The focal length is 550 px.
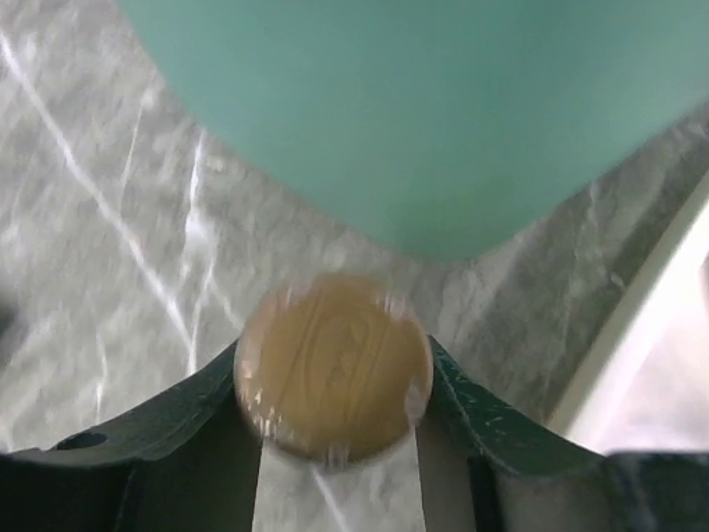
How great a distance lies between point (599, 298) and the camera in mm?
238

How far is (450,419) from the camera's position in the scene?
9.0 cm

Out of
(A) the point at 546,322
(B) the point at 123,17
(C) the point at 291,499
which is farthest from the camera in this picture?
(B) the point at 123,17

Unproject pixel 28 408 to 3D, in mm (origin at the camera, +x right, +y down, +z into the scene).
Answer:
(-129, 56, 215)

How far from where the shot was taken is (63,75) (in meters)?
0.250

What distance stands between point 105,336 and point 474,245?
152 millimetres

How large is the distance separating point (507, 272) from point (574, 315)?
3.5 centimetres

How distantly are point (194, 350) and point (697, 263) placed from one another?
0.182 metres

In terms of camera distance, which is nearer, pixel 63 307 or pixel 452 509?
pixel 452 509

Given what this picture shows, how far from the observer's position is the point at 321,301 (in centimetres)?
8.5

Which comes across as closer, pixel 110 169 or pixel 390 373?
pixel 390 373

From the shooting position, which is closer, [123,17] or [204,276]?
[204,276]

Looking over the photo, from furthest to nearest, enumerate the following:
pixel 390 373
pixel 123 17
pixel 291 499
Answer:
pixel 123 17 > pixel 291 499 > pixel 390 373

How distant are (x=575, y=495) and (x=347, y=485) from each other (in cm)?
18.6

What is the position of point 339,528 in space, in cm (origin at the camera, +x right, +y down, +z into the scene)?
(-0.6, 10.3, 20.9)

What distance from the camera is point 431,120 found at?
10.8cm

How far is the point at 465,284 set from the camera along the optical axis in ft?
0.774

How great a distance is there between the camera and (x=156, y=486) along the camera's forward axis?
6.8cm

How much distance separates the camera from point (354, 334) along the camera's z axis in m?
0.084

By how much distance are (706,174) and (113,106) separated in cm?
27.5

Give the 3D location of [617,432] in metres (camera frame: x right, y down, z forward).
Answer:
(0.109, 0.069, 0.220)

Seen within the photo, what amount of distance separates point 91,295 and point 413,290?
13.4cm

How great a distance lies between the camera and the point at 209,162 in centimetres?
24.3
